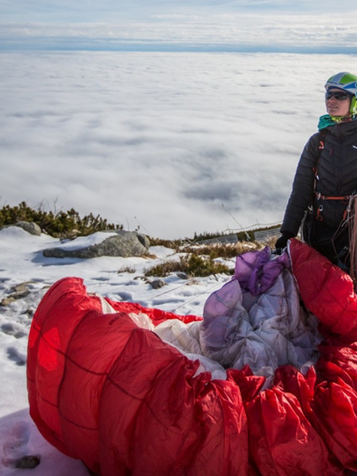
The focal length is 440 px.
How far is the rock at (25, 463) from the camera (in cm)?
265.2
